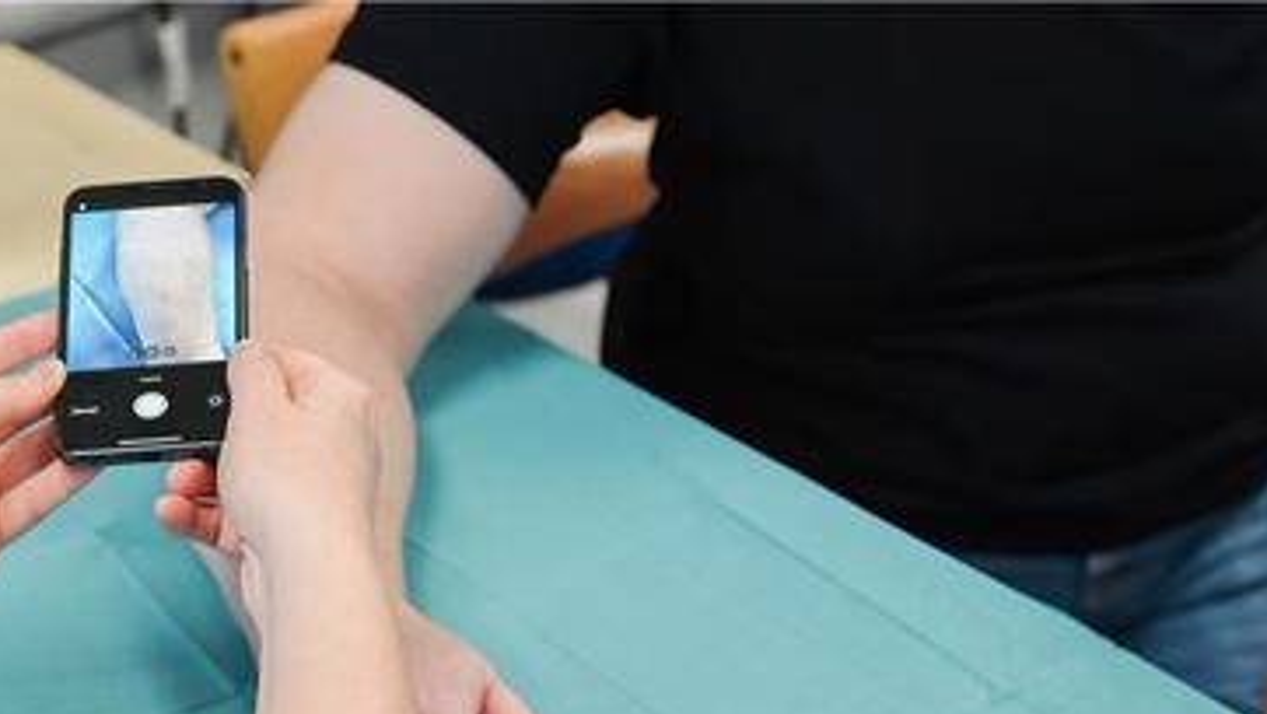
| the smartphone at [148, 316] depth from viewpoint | 4.5 ft |
